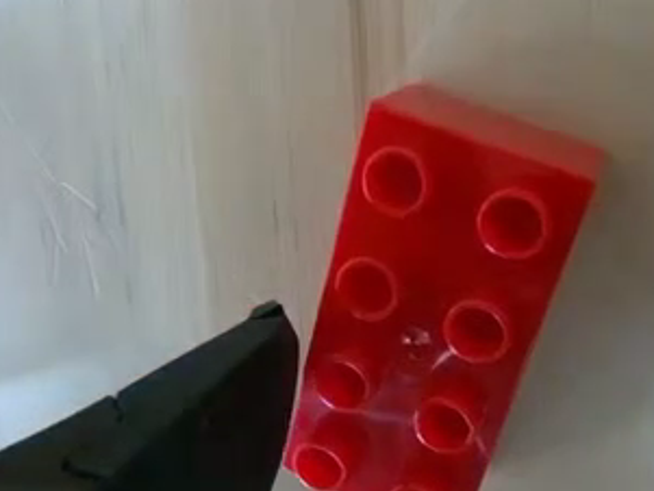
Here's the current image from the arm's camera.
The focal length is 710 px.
From the camera, how far is point x=348, y=418? [metres]
0.11
please estimate depth for point x=424, y=101
[metres]
0.10
How far does point x=285, y=179 lie from the point of view of this shot? [metres]
0.12
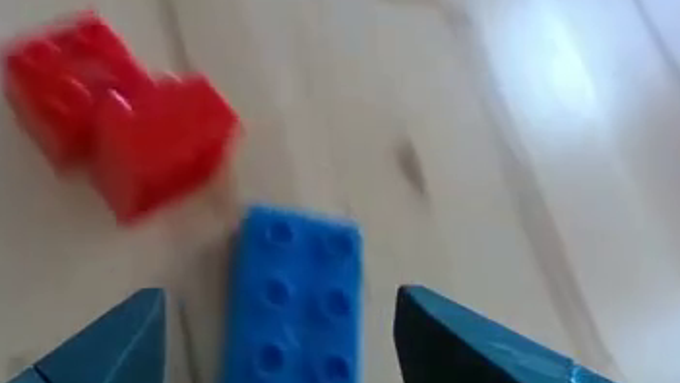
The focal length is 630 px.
From the camera, how far is point x=425, y=175? [metres]
0.21
please estimate depth for point x=237, y=331
[metres]
0.15
How far does point x=31, y=258 lie from the point of view of this shot? [metres]
0.15
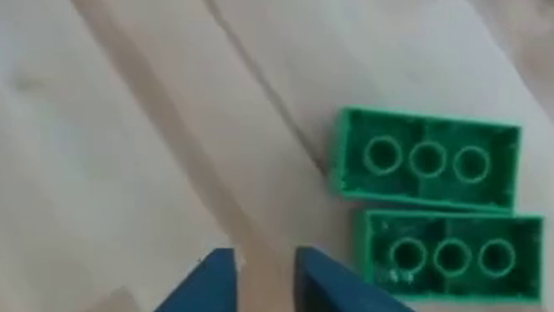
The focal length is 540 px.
From the camera, how far is point x=179, y=116? [metres]
0.21
please estimate depth for point x=486, y=228
[metres]
0.20
How far does point x=357, y=5 lie from the point of view of this shot? [metres]
0.22
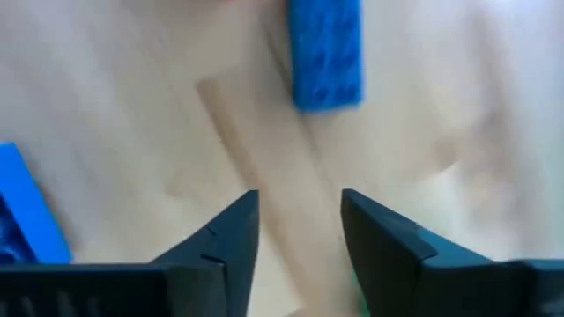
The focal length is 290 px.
From the camera, how far is point x=130, y=64? [metres]
0.14
please estimate depth for point x=329, y=181
[metres]
0.18
How far does point x=498, y=24 lie from the point of view of this shot? [metres]
0.18
